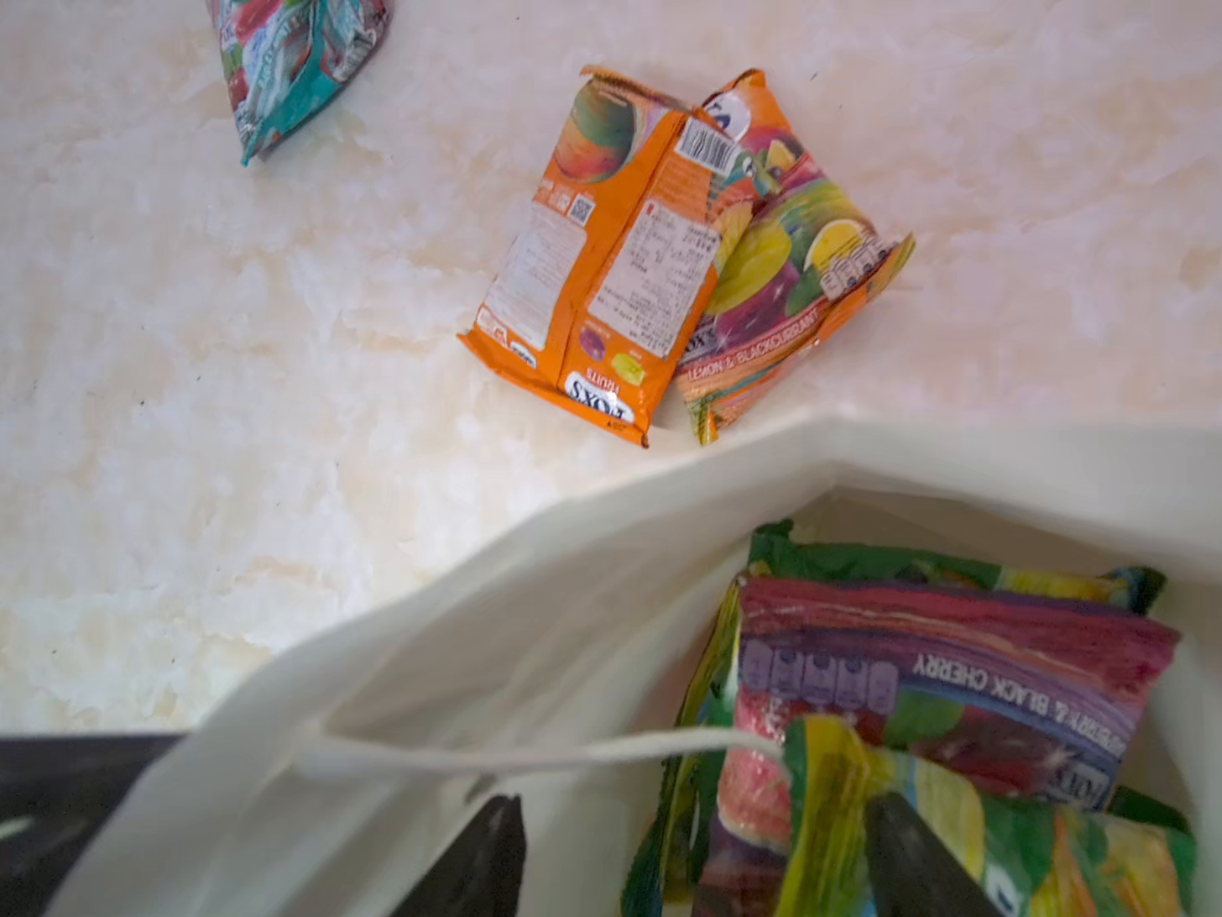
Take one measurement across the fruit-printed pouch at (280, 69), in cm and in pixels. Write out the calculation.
True size ≈ 8.9 cm
Opposite edges: (226, 82), (371, 50)
Size in pixels = √((371 - 226)² + (82 - 50)²) = 148 px
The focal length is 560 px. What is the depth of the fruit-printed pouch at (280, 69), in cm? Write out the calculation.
Distance from the camera = focal length × true size / size in pixels = 560 × 8.9 / 148 = 33.7 cm
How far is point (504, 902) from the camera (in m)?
0.09
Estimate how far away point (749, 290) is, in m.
0.27
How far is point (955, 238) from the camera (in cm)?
28.8
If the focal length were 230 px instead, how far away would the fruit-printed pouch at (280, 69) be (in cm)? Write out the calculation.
Distance from the camera = focal length × true size / size in pixels = 230 × 8.9 / 148 = 13.8 cm
